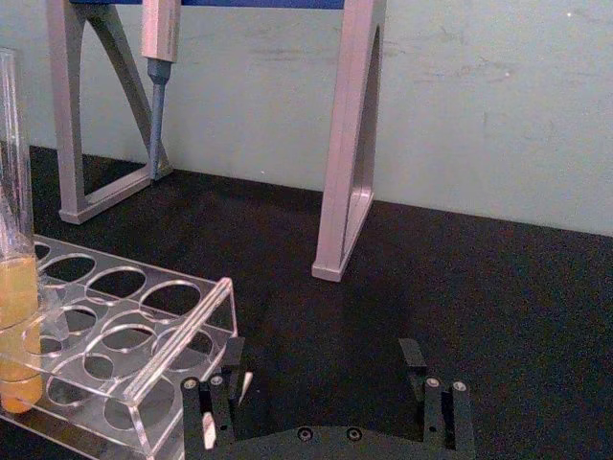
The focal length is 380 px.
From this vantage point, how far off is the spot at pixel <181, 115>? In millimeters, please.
494 mm
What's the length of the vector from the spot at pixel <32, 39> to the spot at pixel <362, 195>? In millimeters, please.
496 mm
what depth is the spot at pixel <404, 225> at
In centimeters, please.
40.8 cm
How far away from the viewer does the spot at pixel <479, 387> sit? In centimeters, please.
23.3 cm
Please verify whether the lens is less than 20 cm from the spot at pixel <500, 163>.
No
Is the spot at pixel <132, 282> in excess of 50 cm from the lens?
No
